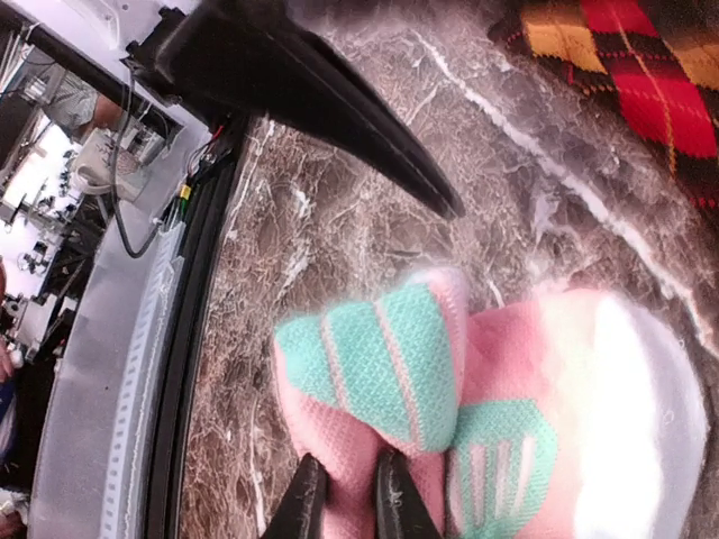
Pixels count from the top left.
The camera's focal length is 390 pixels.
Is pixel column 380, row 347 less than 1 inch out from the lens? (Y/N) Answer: N
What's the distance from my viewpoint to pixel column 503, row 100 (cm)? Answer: Close to 14.2 centimeters.
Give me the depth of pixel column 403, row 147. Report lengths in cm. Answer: About 10.0 centimeters.
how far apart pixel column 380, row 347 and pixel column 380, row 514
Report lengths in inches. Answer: About 1.4 inches.
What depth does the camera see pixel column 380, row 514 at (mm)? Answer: It's 63 millimeters away.
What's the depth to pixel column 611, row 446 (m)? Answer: 0.071 meters.
